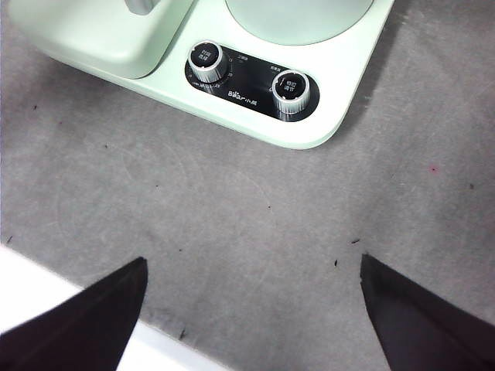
**What's the planar correction from the current tool axis to the white strip seen at (32, 289) (inches)?**
left 9.1 in; down 6.4 in

**From the fingertips, how far forward (along the gripper axis) is the white strip seen at (32, 289) (inches)?**
around 7.8 in

